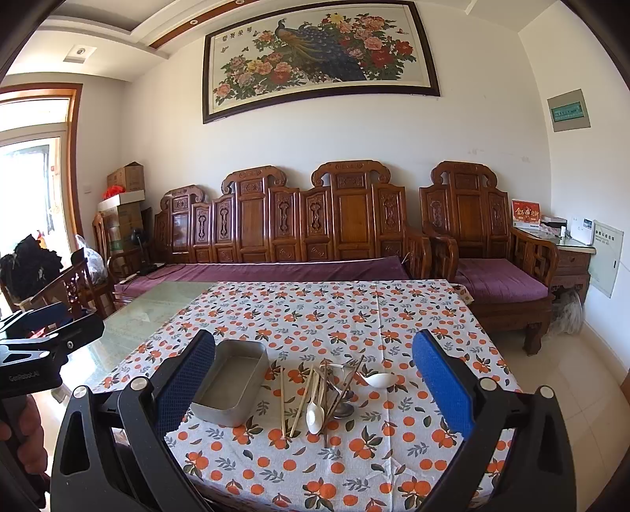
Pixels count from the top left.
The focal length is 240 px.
The depth of the spot at (274, 73) is 137.5 cm.
The depth of the spot at (190, 354) is 8.9 cm.
The depth of the spot at (196, 140) is 167.1 cm.
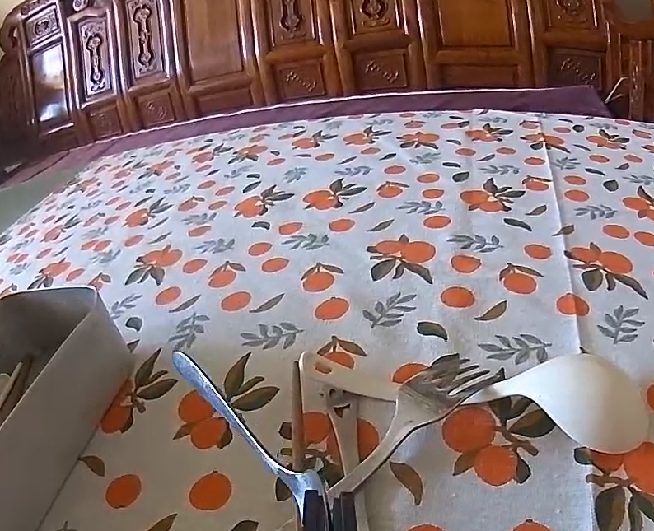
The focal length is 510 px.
The depth of the spot at (511, 456) is 19.8 cm.
The depth of the spot at (240, 44) is 134.9 cm.
The depth of the spot at (438, 391) is 23.7 cm.
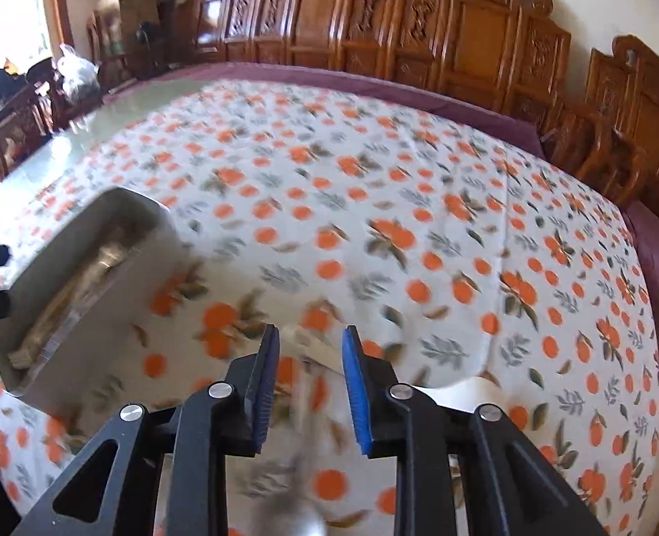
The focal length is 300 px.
The depth of the spot at (394, 75) is 98.4 cm.
The depth of the spot at (258, 342) is 20.4 cm.
The depth of the spot at (419, 321) is 22.0 cm.
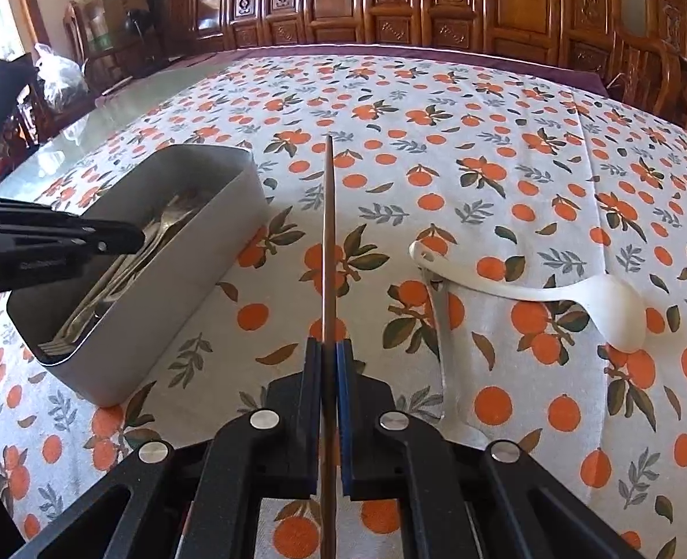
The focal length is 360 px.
The depth of the spot at (549, 436) is 14.7 cm.
The depth of the spot at (71, 313) is 23.2 cm.
The depth of the spot at (412, 471) is 6.3 cm.
